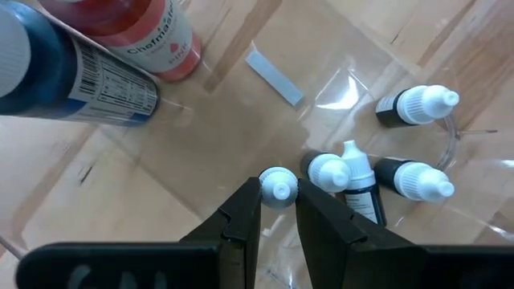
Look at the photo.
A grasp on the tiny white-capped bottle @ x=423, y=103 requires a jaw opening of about 0.017 meters.
